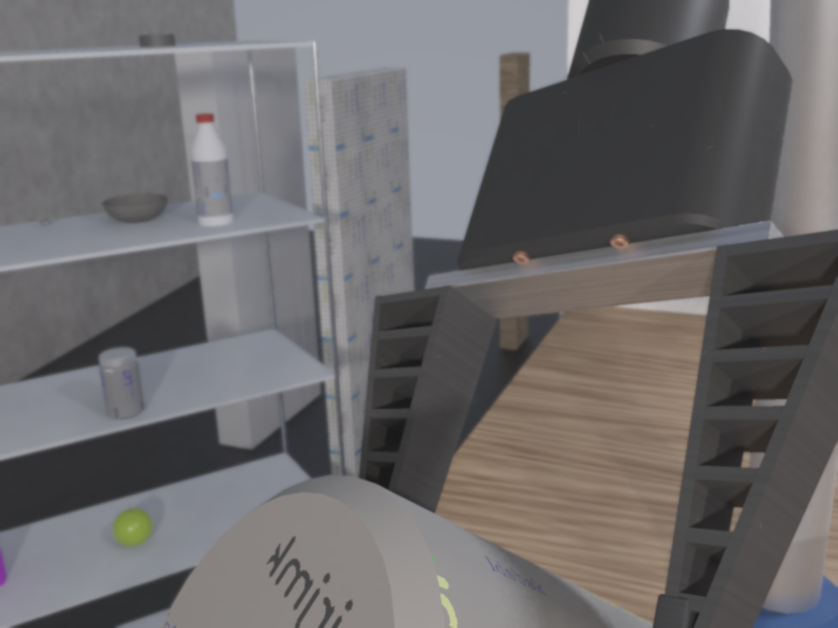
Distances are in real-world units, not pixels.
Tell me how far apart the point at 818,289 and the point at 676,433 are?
0.59 metres

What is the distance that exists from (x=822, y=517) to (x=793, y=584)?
1.60 inches

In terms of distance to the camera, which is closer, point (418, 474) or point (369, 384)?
point (418, 474)

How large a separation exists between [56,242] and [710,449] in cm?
140.2

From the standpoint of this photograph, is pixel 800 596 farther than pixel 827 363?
Yes

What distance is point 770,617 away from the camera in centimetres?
47.7

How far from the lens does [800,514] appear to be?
193 millimetres

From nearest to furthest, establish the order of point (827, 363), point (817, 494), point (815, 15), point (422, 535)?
point (422, 535) < point (827, 363) < point (815, 15) < point (817, 494)

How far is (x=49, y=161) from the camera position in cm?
333.5

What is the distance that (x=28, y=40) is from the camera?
319.2 centimetres

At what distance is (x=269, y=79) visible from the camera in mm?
2545

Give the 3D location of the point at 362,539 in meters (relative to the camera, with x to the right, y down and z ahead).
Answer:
(-0.011, 0.042, 0.166)

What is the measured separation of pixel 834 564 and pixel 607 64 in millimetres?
442

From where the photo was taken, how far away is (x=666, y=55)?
255 millimetres

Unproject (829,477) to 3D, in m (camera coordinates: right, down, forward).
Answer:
(0.211, 0.084, 0.457)

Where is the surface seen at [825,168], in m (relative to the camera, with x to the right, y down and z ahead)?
(0.176, -0.063, 0.385)

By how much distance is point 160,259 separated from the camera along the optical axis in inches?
162.37

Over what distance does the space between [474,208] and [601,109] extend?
5.0cm

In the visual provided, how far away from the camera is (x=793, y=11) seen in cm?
36.0

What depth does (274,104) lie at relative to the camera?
258.3cm

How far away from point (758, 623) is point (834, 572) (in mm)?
128

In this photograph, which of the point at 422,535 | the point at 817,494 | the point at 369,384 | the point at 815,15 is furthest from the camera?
the point at 817,494

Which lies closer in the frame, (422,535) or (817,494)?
(422,535)
